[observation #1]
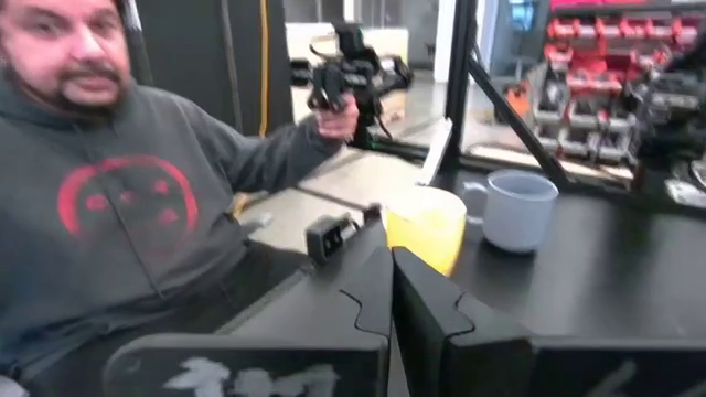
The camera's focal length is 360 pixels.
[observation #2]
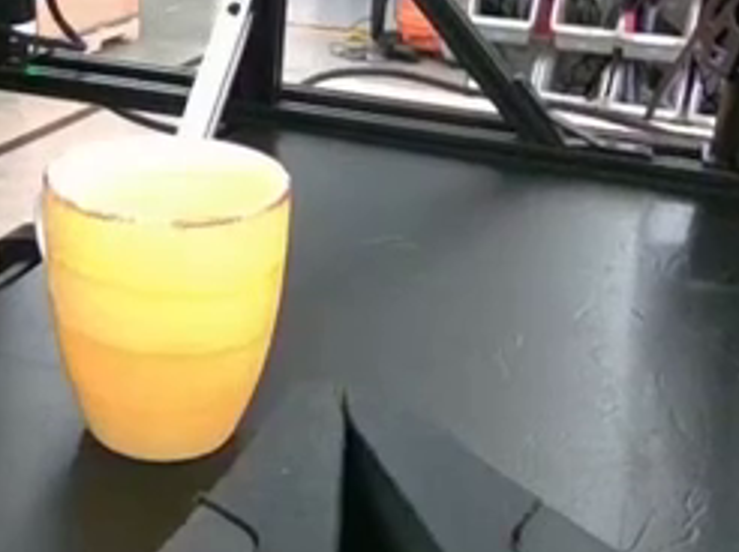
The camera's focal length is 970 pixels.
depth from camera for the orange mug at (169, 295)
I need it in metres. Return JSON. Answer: {"answer_m": 0.314}
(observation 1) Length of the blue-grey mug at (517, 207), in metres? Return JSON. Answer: {"answer_m": 0.116}
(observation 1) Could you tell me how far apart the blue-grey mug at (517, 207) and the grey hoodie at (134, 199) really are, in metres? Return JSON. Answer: {"answer_m": 0.571}
